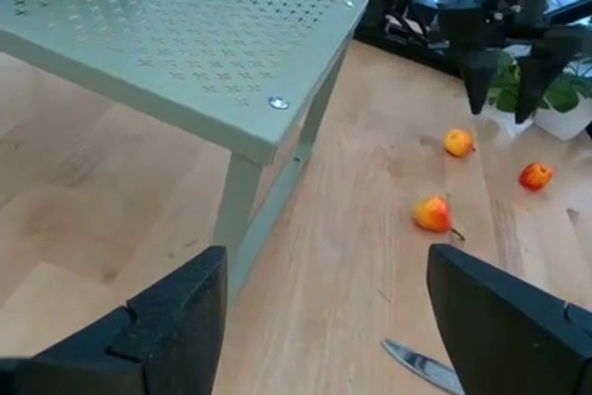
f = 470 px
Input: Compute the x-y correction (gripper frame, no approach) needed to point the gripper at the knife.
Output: Right 8.8 centimeters / down 16.6 centimeters
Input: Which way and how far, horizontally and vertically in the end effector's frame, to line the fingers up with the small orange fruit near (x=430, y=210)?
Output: Right 11.7 centimeters / down 10.6 centimeters
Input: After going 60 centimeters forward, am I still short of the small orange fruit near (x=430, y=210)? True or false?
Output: False
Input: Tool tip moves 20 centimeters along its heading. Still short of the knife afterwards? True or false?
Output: False
